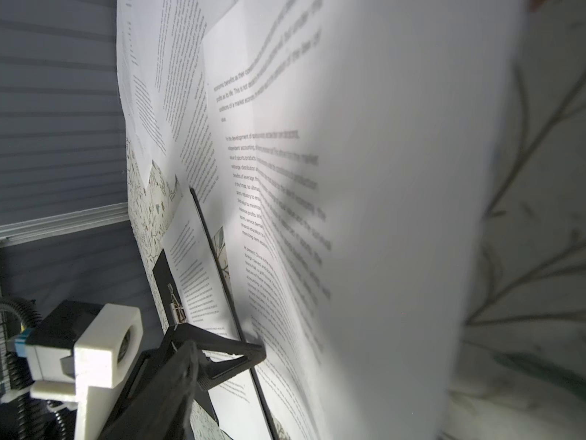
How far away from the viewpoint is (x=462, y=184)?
0.269ft

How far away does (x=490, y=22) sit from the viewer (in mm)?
69

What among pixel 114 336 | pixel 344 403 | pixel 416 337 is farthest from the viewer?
pixel 344 403

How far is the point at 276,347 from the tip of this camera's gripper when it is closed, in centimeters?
11.5

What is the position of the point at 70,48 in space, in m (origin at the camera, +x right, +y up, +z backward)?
(-0.378, 0.272, -0.381)

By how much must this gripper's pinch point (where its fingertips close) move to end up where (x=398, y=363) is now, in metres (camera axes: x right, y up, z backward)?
(0.056, -0.011, -0.021)

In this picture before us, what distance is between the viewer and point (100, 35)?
389 millimetres

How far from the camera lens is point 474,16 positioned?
0.232ft

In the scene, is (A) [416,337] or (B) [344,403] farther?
(B) [344,403]

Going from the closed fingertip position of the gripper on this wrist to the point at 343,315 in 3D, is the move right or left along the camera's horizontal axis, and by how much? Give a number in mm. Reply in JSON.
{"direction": "right", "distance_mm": 35}

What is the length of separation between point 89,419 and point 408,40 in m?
0.235

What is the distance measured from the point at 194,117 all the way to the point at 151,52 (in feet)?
0.423

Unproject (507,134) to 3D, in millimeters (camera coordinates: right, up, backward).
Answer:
(58, 22, -72)

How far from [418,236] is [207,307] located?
0.974 ft

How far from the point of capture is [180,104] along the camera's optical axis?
0.245 metres

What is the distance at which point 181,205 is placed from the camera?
1.009ft

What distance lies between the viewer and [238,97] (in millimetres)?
162

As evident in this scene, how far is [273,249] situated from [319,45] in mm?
114

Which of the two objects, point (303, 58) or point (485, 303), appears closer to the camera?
point (485, 303)

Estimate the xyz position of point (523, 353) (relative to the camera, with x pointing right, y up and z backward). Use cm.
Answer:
(6.9, -3.7, -8.1)

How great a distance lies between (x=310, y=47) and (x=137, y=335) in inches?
7.05

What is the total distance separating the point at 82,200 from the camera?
2.381 ft

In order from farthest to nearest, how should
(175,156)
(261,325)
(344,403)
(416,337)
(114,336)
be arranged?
(175,156)
(261,325)
(344,403)
(114,336)
(416,337)

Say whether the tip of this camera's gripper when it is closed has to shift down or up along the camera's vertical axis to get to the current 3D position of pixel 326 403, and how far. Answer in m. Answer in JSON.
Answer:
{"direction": "down", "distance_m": 0.063}

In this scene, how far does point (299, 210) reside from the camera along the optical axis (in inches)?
5.58

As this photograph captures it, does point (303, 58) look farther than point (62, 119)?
No

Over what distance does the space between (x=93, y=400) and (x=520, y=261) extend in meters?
0.210
